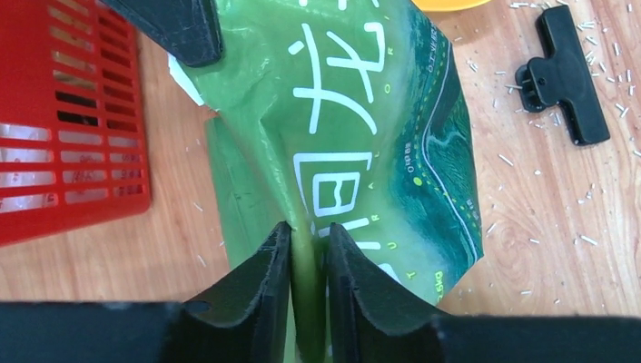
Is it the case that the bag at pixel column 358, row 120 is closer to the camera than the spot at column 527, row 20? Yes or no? Yes.
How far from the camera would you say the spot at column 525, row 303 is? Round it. Around 0.29m.
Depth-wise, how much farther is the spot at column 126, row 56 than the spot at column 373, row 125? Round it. Around 0.21m.
